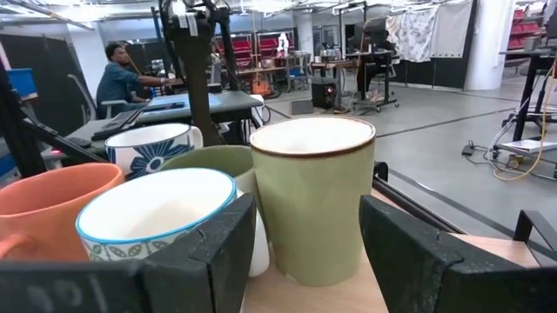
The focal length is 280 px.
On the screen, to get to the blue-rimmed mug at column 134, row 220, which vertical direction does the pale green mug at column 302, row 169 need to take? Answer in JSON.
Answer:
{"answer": "down"}
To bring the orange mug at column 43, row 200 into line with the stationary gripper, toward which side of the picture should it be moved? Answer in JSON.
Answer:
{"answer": "right"}
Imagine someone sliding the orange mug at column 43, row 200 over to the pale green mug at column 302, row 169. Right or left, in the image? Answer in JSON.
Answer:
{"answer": "right"}
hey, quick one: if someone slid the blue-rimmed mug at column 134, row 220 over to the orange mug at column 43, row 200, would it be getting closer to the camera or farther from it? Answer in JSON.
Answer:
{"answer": "farther"}
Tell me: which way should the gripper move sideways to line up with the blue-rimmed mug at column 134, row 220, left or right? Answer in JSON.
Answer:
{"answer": "left"}
